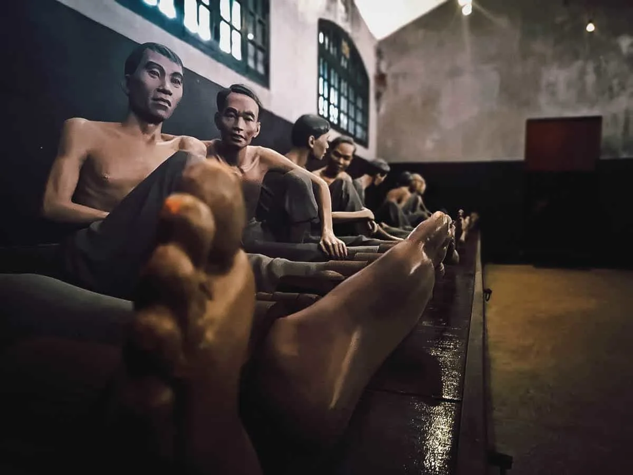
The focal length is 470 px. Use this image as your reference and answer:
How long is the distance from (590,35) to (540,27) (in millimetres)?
576

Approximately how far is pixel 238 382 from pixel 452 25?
6674 millimetres

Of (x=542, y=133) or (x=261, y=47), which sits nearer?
(x=261, y=47)

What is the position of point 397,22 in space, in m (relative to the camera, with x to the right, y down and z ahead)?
(1.02, -2.69, 5.85)

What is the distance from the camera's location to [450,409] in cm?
81

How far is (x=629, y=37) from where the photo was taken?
5.62 metres

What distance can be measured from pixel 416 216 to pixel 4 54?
11.1 ft

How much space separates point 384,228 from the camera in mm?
2822

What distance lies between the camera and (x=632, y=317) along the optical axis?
10.8 feet

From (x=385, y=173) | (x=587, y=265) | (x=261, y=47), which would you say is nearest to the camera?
(x=261, y=47)

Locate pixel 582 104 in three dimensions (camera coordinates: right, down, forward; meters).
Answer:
(3.31, -1.66, 5.83)

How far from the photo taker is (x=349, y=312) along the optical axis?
66 cm

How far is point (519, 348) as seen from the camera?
2621 millimetres

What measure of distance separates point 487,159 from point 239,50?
4.95 metres

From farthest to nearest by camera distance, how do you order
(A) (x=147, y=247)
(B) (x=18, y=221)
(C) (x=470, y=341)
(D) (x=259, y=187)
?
(D) (x=259, y=187), (C) (x=470, y=341), (B) (x=18, y=221), (A) (x=147, y=247)

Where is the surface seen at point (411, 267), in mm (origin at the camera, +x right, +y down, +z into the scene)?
(162, 51, 795)

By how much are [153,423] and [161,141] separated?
873 millimetres

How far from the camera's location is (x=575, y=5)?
5801mm

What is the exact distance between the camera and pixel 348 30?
14.1 ft

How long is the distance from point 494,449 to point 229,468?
0.77 metres

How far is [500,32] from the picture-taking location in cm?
604

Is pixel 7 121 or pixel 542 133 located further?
pixel 542 133

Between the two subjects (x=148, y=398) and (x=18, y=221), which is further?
(x=18, y=221)
